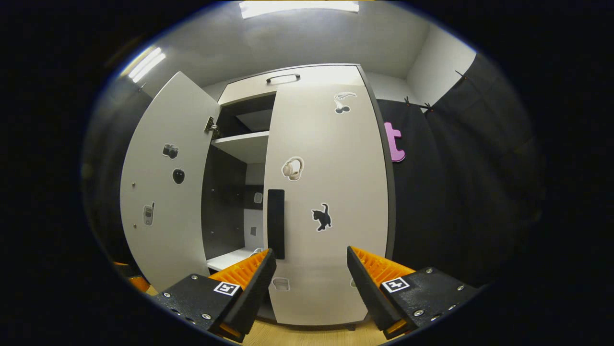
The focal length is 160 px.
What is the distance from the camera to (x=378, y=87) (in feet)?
5.04

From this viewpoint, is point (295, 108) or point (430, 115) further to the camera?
point (430, 115)

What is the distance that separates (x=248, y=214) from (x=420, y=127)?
46.21 inches

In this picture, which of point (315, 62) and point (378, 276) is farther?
point (315, 62)

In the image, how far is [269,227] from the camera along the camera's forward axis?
0.846ft

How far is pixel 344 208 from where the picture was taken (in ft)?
0.93

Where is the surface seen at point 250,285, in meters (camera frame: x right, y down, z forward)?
(-0.040, 0.086, 0.075)

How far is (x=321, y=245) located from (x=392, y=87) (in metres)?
2.29

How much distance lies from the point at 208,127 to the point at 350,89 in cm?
45.2

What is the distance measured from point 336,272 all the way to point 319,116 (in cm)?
39.8

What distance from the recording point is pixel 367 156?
302 millimetres

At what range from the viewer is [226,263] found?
1.239ft

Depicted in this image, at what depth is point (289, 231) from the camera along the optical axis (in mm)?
284

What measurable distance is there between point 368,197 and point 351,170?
0.231 ft

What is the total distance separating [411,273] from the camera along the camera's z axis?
2.58 inches

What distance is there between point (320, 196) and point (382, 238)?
161 millimetres

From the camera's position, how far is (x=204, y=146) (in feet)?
1.26

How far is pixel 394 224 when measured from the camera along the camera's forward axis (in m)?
0.26

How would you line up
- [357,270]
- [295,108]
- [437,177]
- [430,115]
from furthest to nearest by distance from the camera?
[430,115] → [437,177] → [295,108] → [357,270]

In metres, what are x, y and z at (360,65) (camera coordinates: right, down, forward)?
(0.195, -0.469, 0.400)

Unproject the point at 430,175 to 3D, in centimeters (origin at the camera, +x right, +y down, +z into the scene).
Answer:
(70.9, -0.7, 67.9)

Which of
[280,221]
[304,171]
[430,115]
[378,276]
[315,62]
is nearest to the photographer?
[378,276]

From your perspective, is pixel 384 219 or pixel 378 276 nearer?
pixel 378 276
